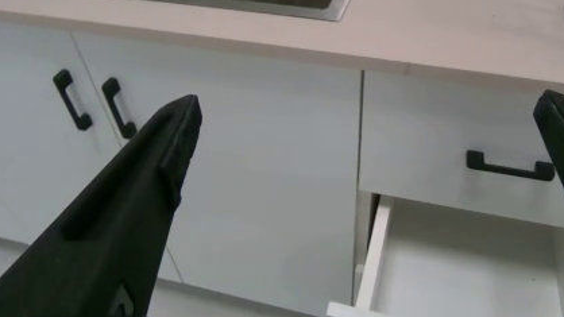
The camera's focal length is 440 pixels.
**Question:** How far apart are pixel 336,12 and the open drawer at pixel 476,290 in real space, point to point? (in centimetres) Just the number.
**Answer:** 49.3

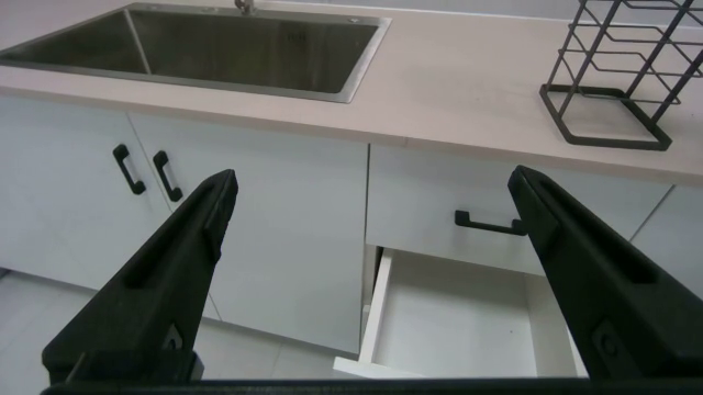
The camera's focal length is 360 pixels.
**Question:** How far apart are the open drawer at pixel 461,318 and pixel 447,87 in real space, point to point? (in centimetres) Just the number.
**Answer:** 44.7

